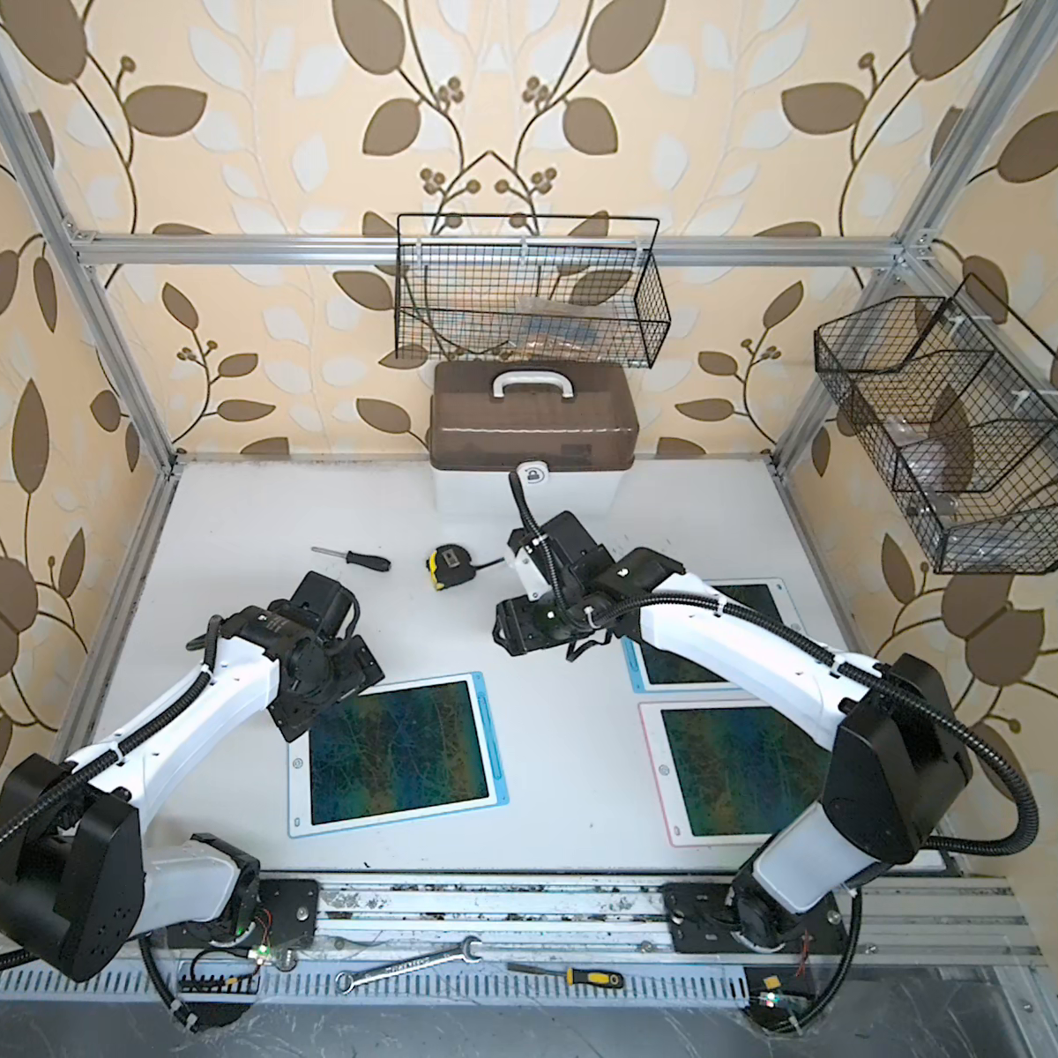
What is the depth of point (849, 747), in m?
0.440
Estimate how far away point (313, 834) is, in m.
0.824
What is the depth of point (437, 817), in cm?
83.8
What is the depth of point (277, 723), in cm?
77.4
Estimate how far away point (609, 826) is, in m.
0.828
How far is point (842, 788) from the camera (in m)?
0.466
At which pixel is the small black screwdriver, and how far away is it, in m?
(353, 558), 1.073 m
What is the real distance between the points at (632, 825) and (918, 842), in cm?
42.3
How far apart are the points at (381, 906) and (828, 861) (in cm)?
48.3
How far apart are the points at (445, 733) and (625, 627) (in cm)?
38.6
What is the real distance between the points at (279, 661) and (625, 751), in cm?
53.6
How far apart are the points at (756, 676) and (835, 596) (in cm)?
71.8
